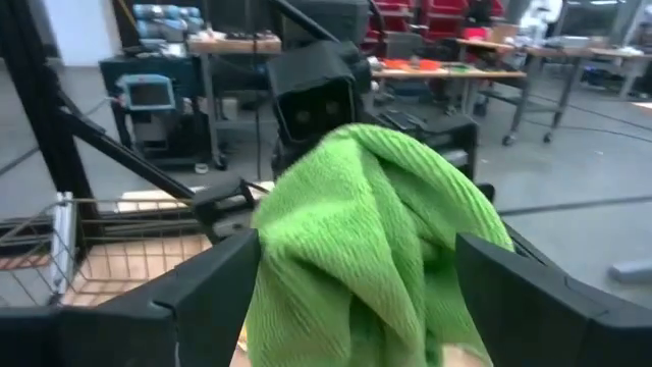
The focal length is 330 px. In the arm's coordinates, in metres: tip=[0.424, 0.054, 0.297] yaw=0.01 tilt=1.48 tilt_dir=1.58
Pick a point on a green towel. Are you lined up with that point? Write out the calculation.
Green towel: pixel (365, 210)
Where the gripper would land if lowered vertically: (360, 241)
Error right in the picture ≈ 0.001 m
Error up in the picture ≈ -0.002 m
Picture right, in the arm's axes = (cos(yaw), sin(yaw)) = (cos(0.01), sin(0.01)) = (1.000, 0.010)
Picture up, in the arm's axes = (-sin(yaw), cos(yaw)) = (-0.010, 1.000)
Move = error right × picture right + error up × picture up = 0.001 × (1.000, 0.010) + (-0.002) × (-0.010, 1.000) = (0.001, -0.002) m
Goal = tip + move = (0.424, 0.054) + (0.001, -0.002) = (0.425, 0.052) m
Distance to move = √(0.001² + (-0.002)²) = 0.002 m
Lined up (within 0.02 m)? 0.002 < 0.02, so yes
